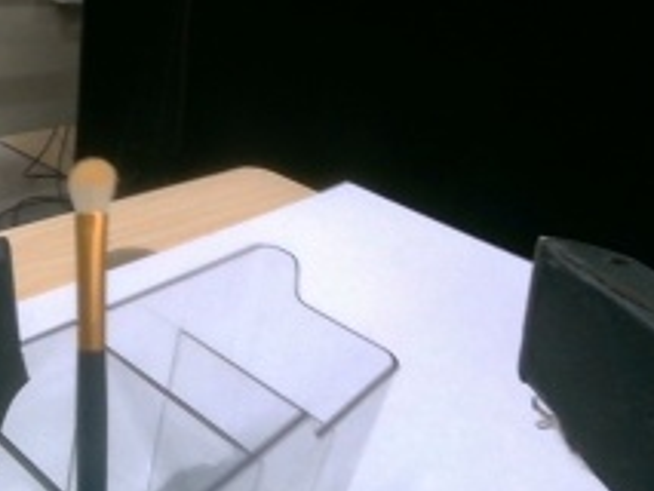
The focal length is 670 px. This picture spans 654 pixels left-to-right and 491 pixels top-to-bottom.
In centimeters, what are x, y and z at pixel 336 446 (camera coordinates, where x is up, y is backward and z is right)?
(-5.8, -19.8, 0.2)

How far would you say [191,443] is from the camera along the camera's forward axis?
159 mm

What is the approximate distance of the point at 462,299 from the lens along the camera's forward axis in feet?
1.55

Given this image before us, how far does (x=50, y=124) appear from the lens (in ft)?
5.73

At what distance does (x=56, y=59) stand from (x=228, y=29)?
57.9 centimetres

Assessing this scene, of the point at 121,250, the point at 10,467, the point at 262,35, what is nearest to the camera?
the point at 10,467

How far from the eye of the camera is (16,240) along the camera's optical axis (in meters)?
0.42

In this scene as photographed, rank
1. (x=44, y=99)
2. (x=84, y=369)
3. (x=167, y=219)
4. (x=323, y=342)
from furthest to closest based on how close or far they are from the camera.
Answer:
(x=44, y=99), (x=167, y=219), (x=323, y=342), (x=84, y=369)

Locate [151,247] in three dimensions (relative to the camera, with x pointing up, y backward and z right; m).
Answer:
(-0.001, -0.465, -0.125)

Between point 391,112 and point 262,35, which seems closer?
point 391,112

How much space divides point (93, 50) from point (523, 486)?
1219 mm

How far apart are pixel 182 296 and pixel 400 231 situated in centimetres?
36.5

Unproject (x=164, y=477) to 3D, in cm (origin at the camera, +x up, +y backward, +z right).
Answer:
(-6.1, -17.0, -4.2)

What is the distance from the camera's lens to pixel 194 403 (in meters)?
0.22

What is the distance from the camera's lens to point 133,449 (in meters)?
0.17

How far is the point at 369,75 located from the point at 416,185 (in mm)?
220

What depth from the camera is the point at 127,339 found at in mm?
188

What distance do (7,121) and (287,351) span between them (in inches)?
64.12

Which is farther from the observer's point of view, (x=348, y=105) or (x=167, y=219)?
(x=348, y=105)

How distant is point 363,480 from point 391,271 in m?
0.21

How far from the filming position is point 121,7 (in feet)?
4.18

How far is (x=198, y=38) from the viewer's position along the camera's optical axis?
4.719 ft
